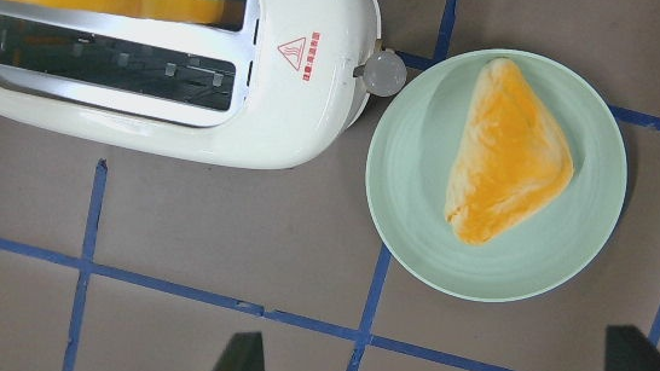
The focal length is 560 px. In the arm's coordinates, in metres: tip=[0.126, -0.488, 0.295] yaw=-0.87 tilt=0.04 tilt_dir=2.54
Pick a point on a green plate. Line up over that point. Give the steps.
Green plate: pixel (582, 236)
Spot straight below the gripper: (421, 172)
Offset right in the picture ≈ 0.128 m
Offset up in the picture ≈ -0.053 m
Picture right, in the arm's axes = (cos(yaw), sin(yaw)) = (cos(-0.87), sin(-0.87)) = (0.645, -0.764)
Picture up, in the arm's axes = (-sin(yaw), cos(yaw)) = (0.764, 0.645)
Move = offset right × picture right + offset up × picture up = 0.128 × (0.645, -0.764) + (-0.053) × (0.764, 0.645) = (0.042, -0.132) m
Target = tip + move = (0.126, -0.488) + (0.042, -0.132) = (0.168, -0.620) m
Length of the move = √(0.042² + (-0.132)²) = 0.139 m
Already lined up (within 0.02 m)? 0.139 ≥ 0.02, so no
